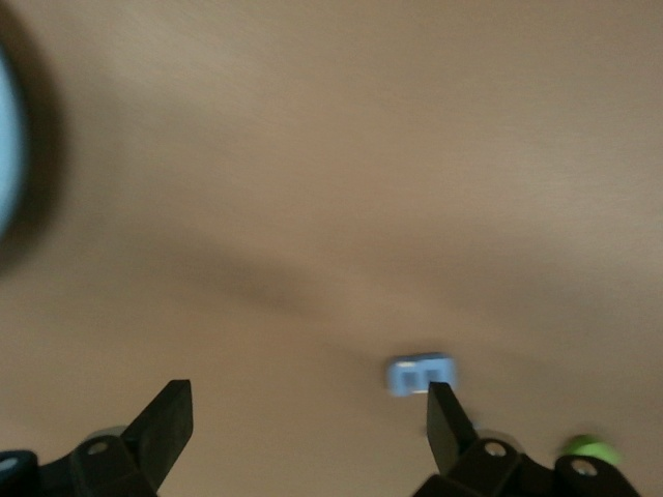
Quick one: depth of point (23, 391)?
About 26.9 centimeters.
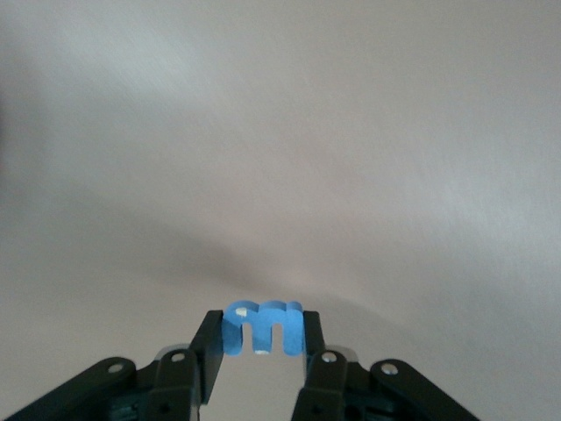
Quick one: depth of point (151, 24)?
About 19.6 centimeters.
